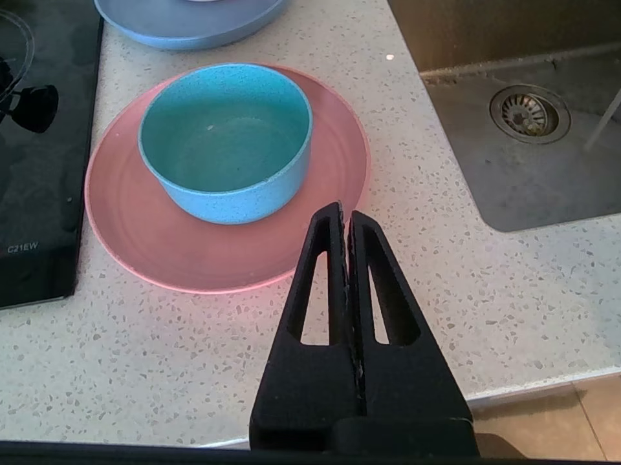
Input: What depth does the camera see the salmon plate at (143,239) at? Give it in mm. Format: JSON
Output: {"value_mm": 234}
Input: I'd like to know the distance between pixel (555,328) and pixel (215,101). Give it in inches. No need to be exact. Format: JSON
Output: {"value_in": 9}
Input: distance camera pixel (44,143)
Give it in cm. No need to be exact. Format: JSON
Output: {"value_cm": 29}
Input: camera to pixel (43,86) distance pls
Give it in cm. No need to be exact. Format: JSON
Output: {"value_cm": 32}
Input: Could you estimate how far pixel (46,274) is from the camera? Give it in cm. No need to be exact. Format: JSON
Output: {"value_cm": 24}
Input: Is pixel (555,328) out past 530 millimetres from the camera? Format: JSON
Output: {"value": false}
